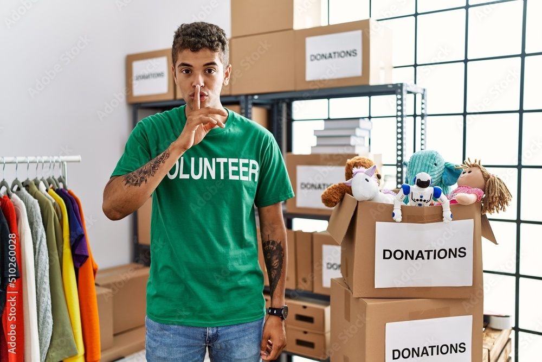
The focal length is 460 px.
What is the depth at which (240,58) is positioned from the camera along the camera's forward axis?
2.59 m

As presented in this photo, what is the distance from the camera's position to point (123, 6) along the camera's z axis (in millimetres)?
3043

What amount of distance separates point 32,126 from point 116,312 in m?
1.17

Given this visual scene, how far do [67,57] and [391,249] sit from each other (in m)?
2.29

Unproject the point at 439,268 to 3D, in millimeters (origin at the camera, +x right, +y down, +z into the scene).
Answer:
(501, 259, 1365)

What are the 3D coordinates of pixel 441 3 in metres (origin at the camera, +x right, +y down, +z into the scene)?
(0.98, -1.01, 2.63)

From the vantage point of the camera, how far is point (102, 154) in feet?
9.81

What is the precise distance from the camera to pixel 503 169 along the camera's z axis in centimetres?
248

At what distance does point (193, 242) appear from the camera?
1223 millimetres

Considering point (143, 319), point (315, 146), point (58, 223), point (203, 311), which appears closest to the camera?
point (203, 311)

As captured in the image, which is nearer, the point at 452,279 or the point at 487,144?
the point at 452,279

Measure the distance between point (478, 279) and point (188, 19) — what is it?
283 cm

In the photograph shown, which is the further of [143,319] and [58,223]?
[143,319]

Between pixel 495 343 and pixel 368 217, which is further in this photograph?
pixel 495 343

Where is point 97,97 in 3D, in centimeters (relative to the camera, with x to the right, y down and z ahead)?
(-111, -53, 294)

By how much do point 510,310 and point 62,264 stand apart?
2.26m

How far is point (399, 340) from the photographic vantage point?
140 centimetres

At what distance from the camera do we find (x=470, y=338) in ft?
4.64

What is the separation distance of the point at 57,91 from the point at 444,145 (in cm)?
228

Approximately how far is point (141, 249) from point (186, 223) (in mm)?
2140

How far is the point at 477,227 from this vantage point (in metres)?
1.34

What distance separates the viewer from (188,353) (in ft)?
3.99

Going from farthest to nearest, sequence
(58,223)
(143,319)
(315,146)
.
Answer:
(143,319) → (315,146) → (58,223)
